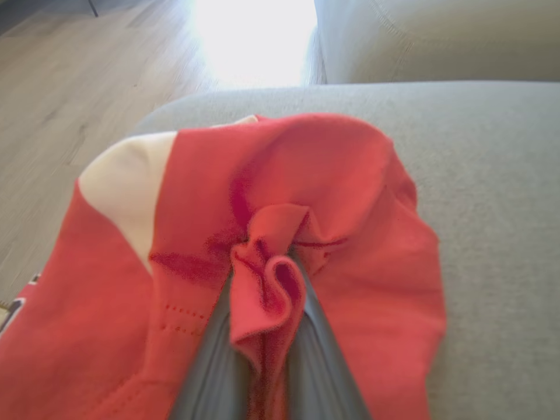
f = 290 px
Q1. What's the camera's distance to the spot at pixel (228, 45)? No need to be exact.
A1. 110 cm

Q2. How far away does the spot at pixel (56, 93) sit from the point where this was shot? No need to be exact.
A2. 98 cm

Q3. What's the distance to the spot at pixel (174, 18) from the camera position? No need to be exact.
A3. 131 cm

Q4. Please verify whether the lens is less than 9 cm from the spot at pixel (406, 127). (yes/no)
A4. no

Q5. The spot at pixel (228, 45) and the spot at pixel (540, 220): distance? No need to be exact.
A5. 121 cm

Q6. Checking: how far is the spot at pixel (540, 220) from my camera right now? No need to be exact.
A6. 14 cm

